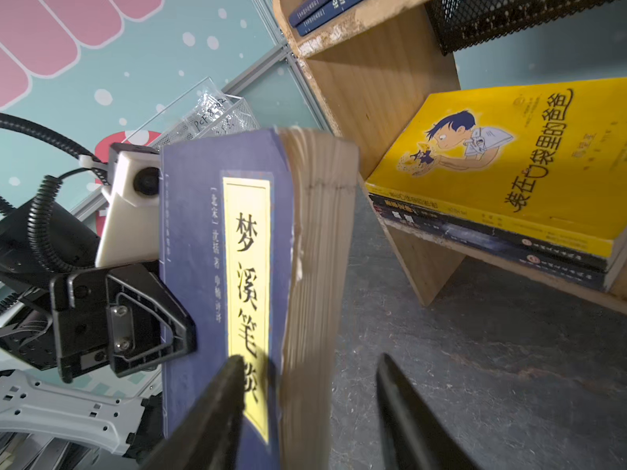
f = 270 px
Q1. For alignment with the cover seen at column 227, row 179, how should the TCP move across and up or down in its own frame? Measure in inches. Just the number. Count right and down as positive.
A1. [-1.2, -2.1]

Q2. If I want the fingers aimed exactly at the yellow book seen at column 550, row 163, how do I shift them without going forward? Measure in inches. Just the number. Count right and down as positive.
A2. [+7.4, -1.3]

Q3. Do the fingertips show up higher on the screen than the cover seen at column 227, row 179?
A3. no

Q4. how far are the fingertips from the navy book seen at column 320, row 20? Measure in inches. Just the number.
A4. 9.2

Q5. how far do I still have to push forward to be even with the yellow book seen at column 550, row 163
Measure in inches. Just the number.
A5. 5.4

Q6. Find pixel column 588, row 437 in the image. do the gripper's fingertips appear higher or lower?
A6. higher

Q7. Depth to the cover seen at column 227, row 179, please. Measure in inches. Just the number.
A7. 4.1

